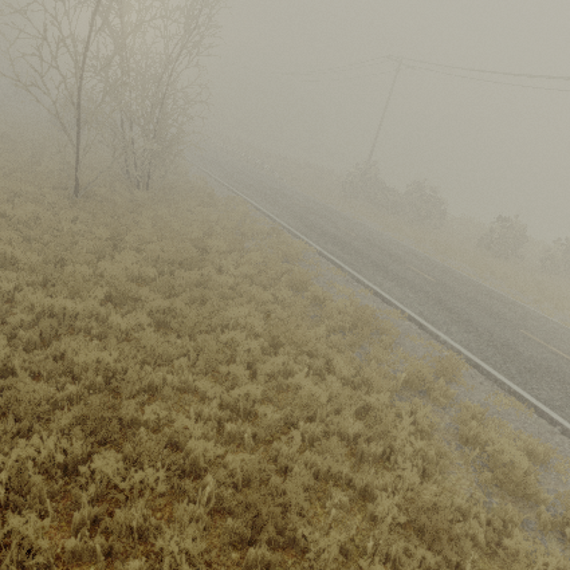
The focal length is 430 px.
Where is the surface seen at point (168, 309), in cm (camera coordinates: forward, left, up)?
(986, 260, -53)

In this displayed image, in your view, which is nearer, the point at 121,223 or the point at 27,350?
the point at 27,350

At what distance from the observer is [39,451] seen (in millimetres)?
5864

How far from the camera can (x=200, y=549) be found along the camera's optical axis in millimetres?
4745

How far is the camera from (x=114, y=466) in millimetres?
5327

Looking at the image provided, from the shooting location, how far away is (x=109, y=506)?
17.9 ft

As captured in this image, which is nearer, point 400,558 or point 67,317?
point 400,558

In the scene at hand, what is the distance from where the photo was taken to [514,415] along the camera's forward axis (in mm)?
9212

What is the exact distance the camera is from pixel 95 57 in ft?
60.6

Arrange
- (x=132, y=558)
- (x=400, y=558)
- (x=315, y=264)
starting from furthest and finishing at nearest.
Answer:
1. (x=315, y=264)
2. (x=400, y=558)
3. (x=132, y=558)

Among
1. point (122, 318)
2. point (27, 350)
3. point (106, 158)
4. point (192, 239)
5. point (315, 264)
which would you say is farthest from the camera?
point (106, 158)

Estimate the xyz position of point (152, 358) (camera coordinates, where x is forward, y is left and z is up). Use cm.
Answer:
(822, 246, -137)

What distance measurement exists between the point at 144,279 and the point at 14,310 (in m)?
3.86

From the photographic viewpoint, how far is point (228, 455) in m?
6.08

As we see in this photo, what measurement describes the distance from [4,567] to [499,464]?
22.6ft

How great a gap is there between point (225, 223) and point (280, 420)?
1168 cm

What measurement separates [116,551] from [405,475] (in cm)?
393

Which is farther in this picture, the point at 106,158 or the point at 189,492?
the point at 106,158

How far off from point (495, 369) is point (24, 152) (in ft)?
79.5

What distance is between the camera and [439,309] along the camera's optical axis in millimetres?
14083

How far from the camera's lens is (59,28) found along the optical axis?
1356 centimetres
